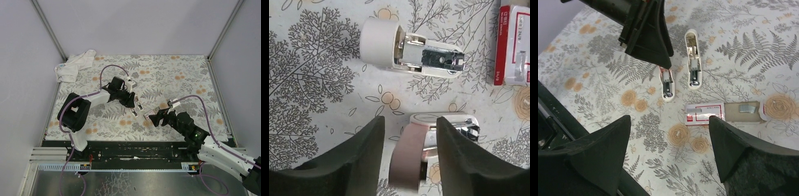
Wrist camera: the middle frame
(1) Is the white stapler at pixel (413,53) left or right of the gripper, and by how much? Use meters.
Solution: 0.003 m to the right
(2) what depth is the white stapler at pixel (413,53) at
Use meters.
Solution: approximately 0.161 m
